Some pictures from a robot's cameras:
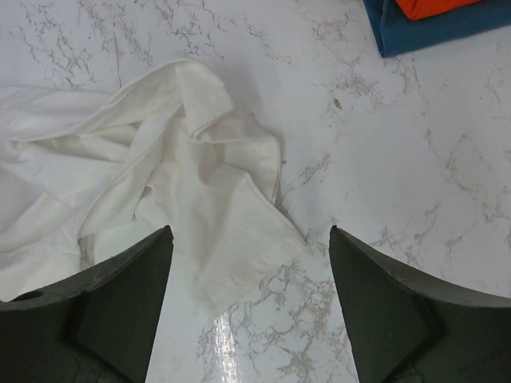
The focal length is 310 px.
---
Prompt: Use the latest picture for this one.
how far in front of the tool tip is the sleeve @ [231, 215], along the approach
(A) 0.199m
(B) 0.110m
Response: (B) 0.110m

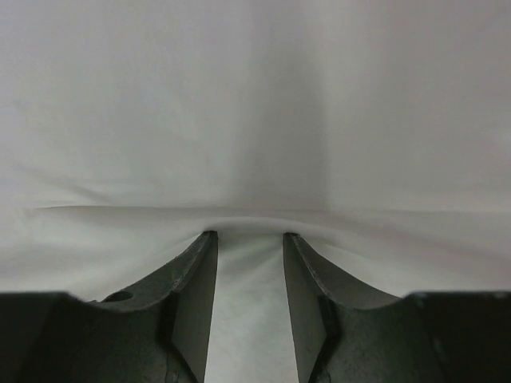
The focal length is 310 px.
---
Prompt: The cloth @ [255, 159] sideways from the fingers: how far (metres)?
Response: Right 0.003m

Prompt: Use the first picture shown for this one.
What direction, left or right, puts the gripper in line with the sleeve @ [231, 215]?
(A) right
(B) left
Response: (B) left

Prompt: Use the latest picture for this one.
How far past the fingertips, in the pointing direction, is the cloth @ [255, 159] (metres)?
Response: 0.024m

